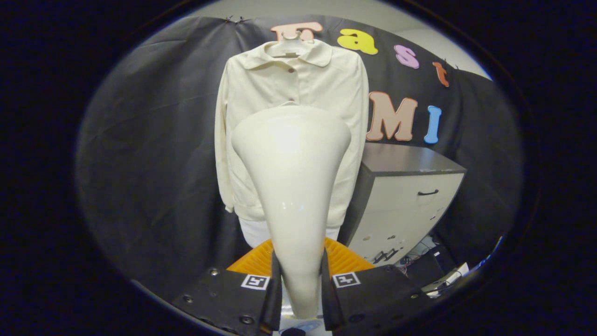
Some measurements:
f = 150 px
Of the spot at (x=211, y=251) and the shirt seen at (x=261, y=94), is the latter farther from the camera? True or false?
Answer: False.
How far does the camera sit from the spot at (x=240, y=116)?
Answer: 33.6 centimeters.
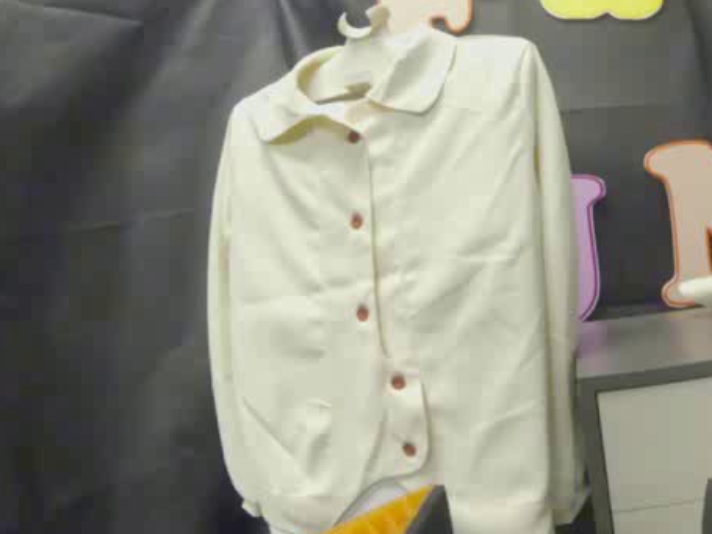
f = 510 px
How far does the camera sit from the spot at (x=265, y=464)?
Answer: 53.2 centimeters.
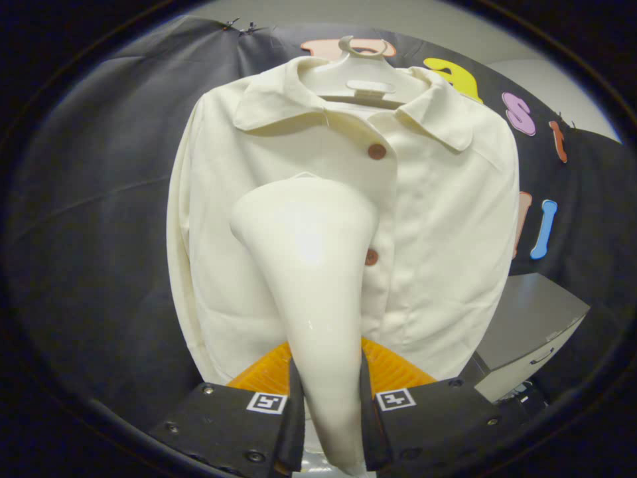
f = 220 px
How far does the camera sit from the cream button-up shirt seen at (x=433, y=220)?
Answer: 16.4 centimeters.
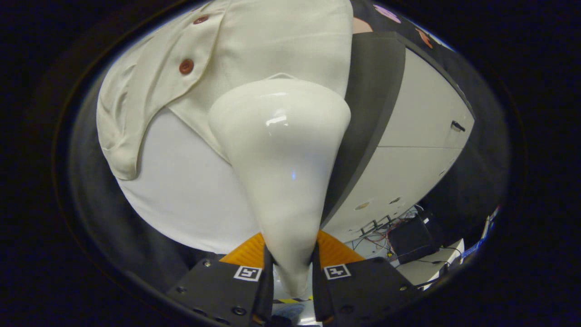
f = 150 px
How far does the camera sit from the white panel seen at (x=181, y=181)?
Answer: 13.7 centimeters.
